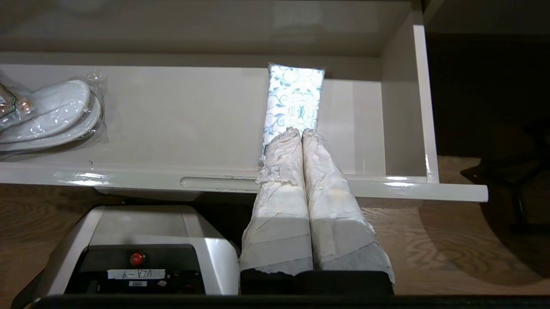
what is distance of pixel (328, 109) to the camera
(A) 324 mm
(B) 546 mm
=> B
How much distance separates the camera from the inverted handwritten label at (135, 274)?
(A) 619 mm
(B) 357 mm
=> A
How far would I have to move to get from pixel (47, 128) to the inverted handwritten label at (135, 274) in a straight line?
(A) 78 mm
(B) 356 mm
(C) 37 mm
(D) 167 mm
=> B
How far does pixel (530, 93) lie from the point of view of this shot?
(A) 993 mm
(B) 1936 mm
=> A
